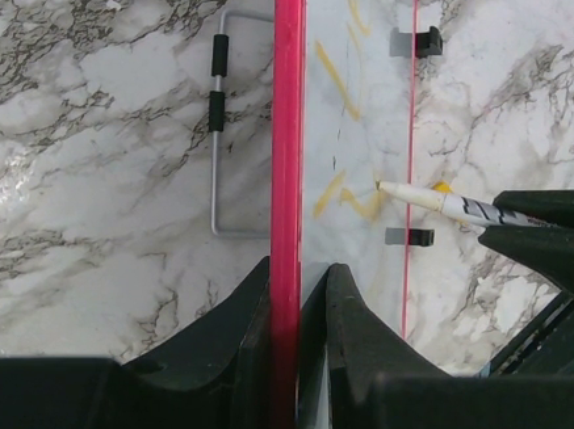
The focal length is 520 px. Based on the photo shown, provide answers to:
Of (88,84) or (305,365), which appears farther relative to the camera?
(88,84)

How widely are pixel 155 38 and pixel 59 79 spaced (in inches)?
2.48

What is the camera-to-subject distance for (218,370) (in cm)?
7.4

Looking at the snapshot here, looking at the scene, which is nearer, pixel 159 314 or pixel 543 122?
pixel 159 314

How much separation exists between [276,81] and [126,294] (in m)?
0.263

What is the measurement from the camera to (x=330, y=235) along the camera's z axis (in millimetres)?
143

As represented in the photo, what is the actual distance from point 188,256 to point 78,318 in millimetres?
76

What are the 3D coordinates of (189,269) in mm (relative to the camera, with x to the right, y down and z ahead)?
(-64, 37, 349)

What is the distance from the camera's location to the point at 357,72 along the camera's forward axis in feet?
0.580

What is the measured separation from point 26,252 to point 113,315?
0.209ft

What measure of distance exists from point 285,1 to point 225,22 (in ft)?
0.853

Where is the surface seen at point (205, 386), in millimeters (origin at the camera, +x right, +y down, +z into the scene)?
(-10, 20, 62)

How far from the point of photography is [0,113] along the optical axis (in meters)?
0.303

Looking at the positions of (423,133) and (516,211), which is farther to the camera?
(423,133)

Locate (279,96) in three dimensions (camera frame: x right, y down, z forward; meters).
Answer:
(-0.002, -0.024, 0.105)

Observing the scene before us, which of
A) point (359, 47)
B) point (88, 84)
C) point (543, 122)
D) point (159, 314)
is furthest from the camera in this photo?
point (543, 122)

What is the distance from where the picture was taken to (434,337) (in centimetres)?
43.3

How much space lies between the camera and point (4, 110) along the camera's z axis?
30.3 centimetres

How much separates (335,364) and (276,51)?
63mm

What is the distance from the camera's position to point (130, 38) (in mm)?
325

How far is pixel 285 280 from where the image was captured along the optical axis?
0.105 m

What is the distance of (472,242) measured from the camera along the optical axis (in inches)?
17.37

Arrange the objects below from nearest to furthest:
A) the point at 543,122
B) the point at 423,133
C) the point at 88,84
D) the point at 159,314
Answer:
the point at 88,84 < the point at 159,314 < the point at 423,133 < the point at 543,122
